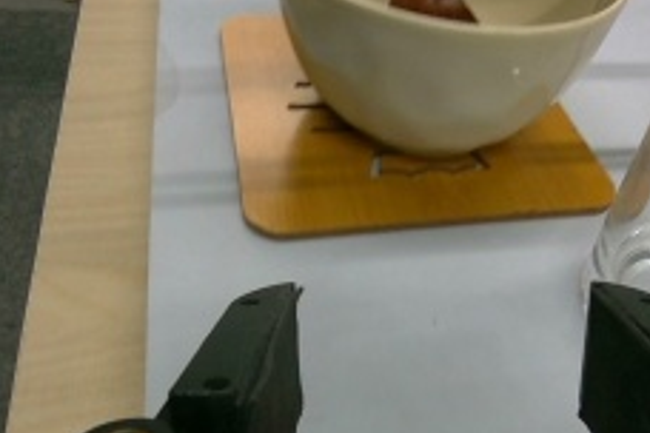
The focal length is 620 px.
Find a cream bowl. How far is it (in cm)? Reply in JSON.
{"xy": [431, 81], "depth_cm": 18.3}
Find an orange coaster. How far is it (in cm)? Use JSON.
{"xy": [329, 186], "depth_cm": 21.8}
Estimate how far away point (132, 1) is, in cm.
32.5
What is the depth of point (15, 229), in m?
1.030
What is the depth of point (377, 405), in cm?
16.9
